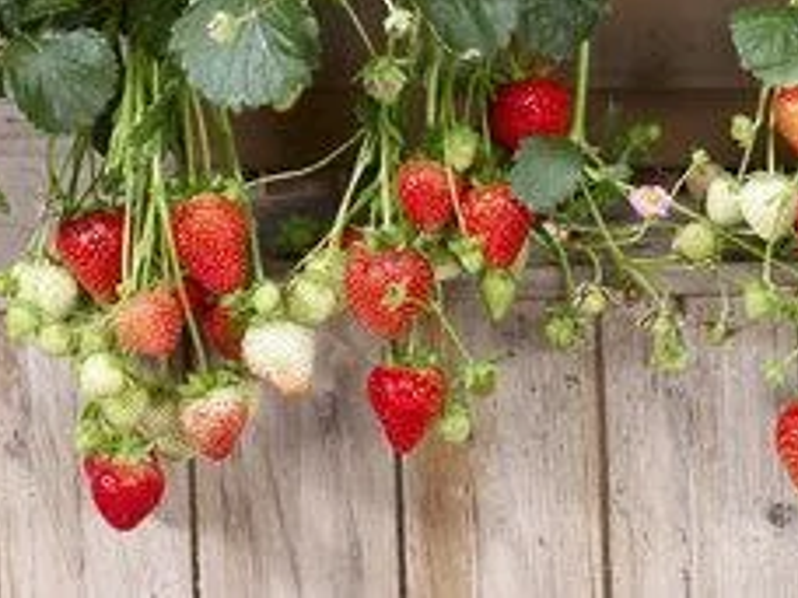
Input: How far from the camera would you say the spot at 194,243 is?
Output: 1.6 m.
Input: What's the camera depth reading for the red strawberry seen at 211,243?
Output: 1.6 m.
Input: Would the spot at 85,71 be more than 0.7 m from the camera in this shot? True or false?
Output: True.
